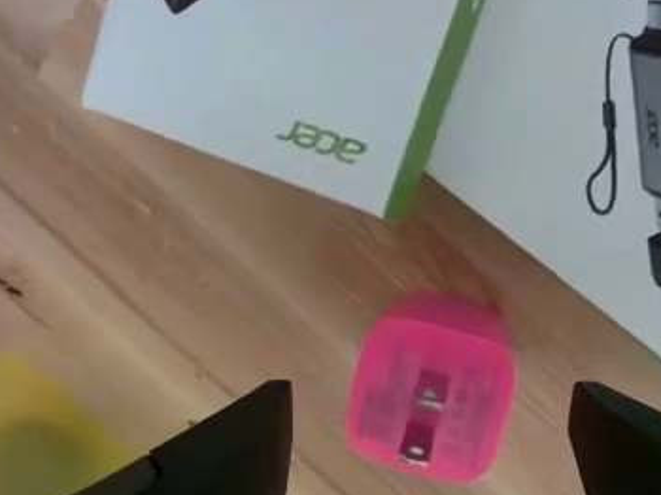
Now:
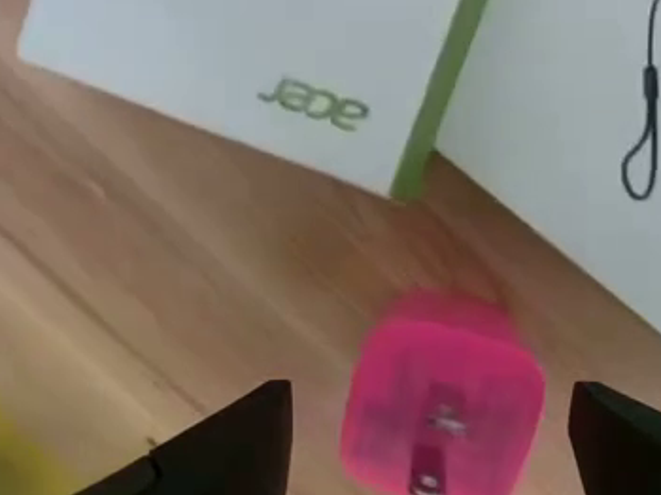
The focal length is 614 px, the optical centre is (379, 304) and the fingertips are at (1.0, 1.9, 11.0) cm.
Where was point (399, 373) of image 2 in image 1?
[394, 362]
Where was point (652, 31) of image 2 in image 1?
[609, 71]
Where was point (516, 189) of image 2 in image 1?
[497, 208]
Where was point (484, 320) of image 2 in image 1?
[467, 319]
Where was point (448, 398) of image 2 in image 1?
[435, 383]
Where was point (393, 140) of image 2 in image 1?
[387, 171]
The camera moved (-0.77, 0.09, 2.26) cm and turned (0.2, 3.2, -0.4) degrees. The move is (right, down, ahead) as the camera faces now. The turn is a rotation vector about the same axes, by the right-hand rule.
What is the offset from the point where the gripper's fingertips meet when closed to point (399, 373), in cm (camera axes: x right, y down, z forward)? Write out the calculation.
Match in image 1: (394, 362)
Lens distortion: small
With the camera's turn undone = (394, 362) rotated by (-0.2, -3.2, 0.4) degrees = (359, 364)
Disparity in x = 359 - 399 = -40 px
Pixels from centre = 359 - 379 = -20 px
Depth = (focal length × move right - pixels from centre × move ahead) / disparity = (614 × (-0.77) - (-20) × 2.26) / (-40) = (-472.78 - (-45.2)) / (-40) = -427.58 / (-40) = 10.7 cm
Right of the camera = (x - centre x) × depth / focal length = (399 - 379) × 10.7 / 614 = 0.3 cm
Down from the camera = (y - centre y) × depth / focal length = (373 - 304) × 10.7 / 614 = 1.2 cm
Offset = (right, down, depth) - fingertips = (0.3, 1.2, 10.7) - (1.0, 1.9, 11.0) = (-0.7, -0.7, -0.3) cm
Between the fingers? yes
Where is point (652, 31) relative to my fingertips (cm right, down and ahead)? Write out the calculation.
Match in image 1: (609, 71)
Lens distortion: small
With the camera's turn undone = (609, 71) rotated by (-0.2, -3.2, 0.4) degrees = (572, 79)
Disparity in x = 572 - 652 = -80 px
Pixels from centre = 572 - 379 = 193 px
Depth = (focal length × move right - pixels from centre × move ahead) / disparity = (614 × (-0.77) - 193 × 2.26) / (-80) = (-472.78 - 436.18) / (-80) = -908.96 / (-80) = 11.4 cm
Right of the camera = (x - centre x) × depth / focal length = (652 - 379) × 11.4 / 614 = 5.1 cm
Down from the camera = (y - centre y) × depth / focal length = (31 - 304) × 11.4 / 614 = -5.1 cm
Offset = (right, down, depth) - fingertips = (5.1, -5.1, 11.4) - (1.0, 1.9, 11.0) = (4.1, -7.0, 0.4) cm
Between the fingers? no
